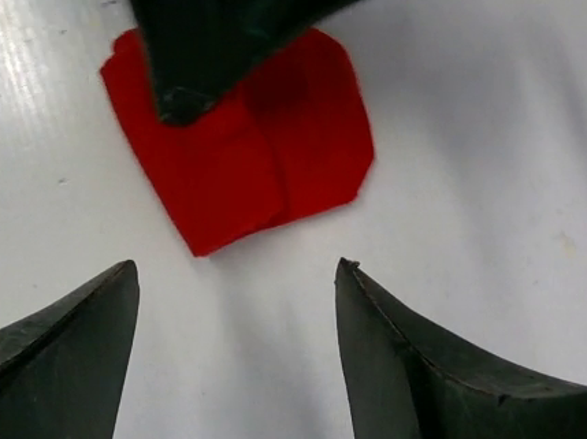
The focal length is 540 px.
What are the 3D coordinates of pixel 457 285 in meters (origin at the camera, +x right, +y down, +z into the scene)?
(0.072, 0.029, 0.245)

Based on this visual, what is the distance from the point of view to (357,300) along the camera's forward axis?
118mm

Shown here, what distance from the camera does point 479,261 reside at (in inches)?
9.67

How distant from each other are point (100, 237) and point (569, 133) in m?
0.210

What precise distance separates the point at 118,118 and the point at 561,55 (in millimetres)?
192

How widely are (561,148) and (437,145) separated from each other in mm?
57

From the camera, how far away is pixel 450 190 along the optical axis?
0.240 m

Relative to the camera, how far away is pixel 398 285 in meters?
0.241

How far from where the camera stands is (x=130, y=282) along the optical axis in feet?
0.461

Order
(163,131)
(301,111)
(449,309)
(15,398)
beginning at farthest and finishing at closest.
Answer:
(449,309)
(301,111)
(163,131)
(15,398)

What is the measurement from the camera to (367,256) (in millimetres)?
238

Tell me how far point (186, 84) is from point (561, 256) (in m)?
0.184

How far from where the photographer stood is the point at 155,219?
22.3 centimetres

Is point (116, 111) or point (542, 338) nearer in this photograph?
point (116, 111)

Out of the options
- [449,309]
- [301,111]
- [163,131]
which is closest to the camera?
[163,131]

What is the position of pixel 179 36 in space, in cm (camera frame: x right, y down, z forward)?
(-3.5, -5.6, 16.2)

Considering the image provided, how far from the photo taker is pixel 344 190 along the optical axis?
0.229 m

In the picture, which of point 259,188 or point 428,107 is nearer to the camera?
point 259,188

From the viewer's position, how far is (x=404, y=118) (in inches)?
9.22

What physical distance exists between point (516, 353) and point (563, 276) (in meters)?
0.041

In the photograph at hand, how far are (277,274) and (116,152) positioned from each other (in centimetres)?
8.5

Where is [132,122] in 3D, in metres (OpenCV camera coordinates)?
(-0.062, -0.037, 0.201)
